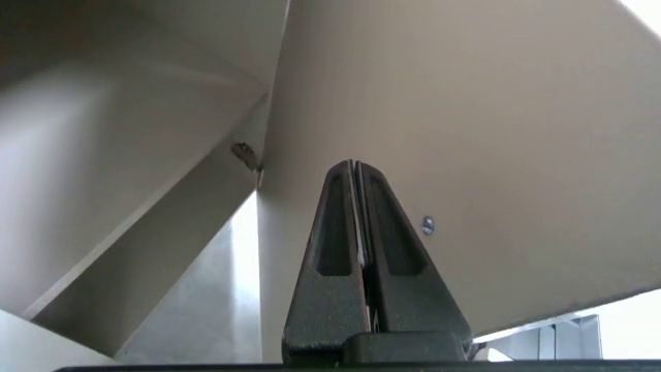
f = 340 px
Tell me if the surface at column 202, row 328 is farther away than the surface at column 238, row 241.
No
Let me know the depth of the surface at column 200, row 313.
Estimated at 69.2 centimeters.
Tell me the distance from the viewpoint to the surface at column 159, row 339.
Estimated at 64.4 centimeters.
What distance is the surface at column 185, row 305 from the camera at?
Maybe 68.8 centimeters.
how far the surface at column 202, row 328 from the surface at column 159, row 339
~7.9 centimeters
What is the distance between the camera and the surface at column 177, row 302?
69.2 centimeters.
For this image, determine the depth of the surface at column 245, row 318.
71.6 centimeters.
